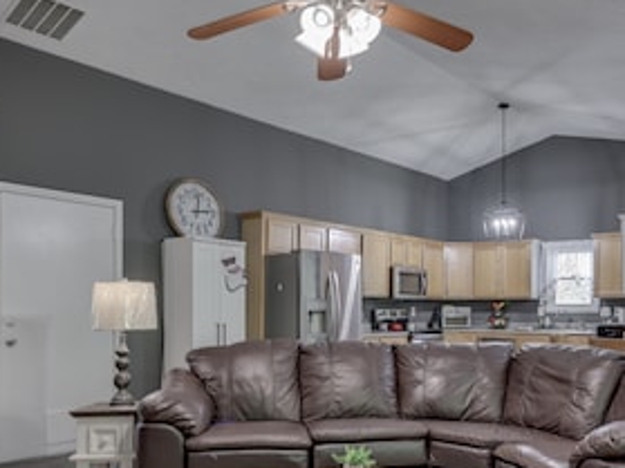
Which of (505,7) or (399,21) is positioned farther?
(505,7)

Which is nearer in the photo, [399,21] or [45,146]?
[399,21]

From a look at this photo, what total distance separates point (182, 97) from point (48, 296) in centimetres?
214

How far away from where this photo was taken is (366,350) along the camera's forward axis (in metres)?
4.09

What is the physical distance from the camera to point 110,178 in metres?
5.65

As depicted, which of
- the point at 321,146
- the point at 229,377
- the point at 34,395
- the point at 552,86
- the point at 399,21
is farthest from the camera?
the point at 321,146

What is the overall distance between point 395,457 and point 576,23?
9.74 feet

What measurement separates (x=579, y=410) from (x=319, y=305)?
3304 mm

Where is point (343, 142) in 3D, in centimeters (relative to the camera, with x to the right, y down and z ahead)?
(38, -99, 771)

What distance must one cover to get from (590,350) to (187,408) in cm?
215

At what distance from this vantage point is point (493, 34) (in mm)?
4960

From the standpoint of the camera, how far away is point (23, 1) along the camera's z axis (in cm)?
481

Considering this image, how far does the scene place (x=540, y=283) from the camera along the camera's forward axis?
803 cm

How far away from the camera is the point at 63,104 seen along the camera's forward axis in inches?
214

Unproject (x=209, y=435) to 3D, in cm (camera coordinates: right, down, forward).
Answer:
(-51, 102, 333)

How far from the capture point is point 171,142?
611 centimetres

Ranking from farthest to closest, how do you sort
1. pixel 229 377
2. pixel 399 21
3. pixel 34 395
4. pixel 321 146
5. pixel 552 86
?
pixel 321 146
pixel 552 86
pixel 34 395
pixel 229 377
pixel 399 21

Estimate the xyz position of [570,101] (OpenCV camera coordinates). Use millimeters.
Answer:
(2462, -1235, 6385)

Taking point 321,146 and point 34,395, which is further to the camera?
point 321,146

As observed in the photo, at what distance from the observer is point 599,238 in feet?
23.7

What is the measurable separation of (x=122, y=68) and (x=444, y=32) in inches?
135

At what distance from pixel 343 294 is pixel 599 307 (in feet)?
10.6

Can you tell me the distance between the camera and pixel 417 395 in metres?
3.88
